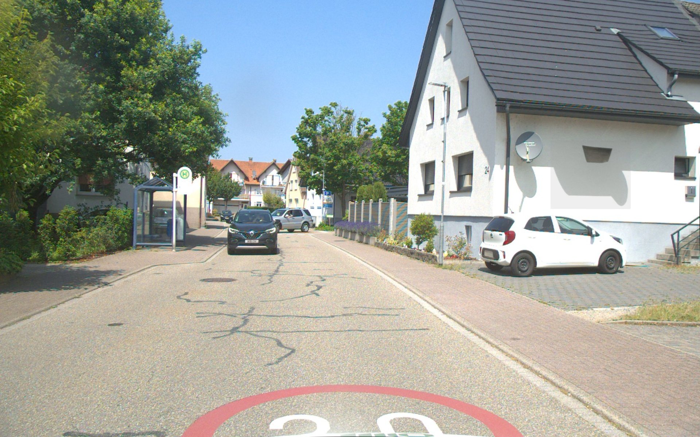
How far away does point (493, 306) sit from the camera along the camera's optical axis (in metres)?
9.58

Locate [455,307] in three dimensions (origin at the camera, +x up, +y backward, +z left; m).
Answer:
(-1.42, -9.47, -1.61)

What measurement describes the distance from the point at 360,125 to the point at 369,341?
45.3 metres

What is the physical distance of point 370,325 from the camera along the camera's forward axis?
820cm

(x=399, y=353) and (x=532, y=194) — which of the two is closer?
(x=399, y=353)

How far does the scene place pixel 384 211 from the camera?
2816 centimetres

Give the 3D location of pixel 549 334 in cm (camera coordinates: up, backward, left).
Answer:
(-145, -745, -246)

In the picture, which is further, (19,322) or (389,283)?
(389,283)

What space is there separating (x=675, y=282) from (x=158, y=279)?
37.0 ft

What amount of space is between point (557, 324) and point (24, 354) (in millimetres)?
6588

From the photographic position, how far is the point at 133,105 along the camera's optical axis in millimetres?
21811

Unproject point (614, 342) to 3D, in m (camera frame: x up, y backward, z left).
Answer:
(-1.44, -6.98, -3.07)

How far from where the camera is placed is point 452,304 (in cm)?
985

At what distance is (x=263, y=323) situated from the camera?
8.19 meters

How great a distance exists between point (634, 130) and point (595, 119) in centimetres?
136

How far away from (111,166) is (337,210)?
3799cm

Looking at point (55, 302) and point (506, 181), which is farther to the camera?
point (506, 181)

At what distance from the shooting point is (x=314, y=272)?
14656mm

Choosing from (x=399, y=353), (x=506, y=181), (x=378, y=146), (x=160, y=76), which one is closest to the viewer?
(x=399, y=353)

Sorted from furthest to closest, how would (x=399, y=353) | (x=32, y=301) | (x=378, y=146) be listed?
(x=378, y=146)
(x=32, y=301)
(x=399, y=353)

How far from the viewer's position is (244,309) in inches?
364

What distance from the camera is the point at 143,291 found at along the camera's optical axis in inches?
435

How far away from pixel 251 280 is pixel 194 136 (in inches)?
511
